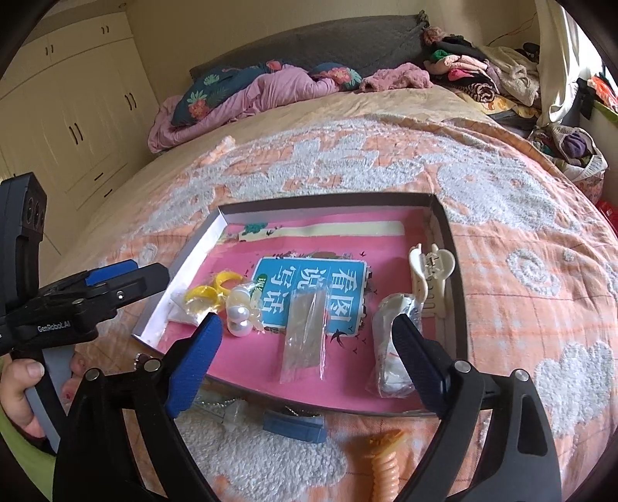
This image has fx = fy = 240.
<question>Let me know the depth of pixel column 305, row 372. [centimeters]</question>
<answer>17.1 centimeters</answer>
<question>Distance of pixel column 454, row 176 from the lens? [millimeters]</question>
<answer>313 millimeters</answer>
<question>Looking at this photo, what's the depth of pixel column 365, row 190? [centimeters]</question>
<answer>33.5 centimeters</answer>
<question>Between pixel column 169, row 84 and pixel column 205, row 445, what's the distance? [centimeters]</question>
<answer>300.5 centimeters</answer>
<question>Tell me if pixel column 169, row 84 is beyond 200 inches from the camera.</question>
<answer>No</answer>
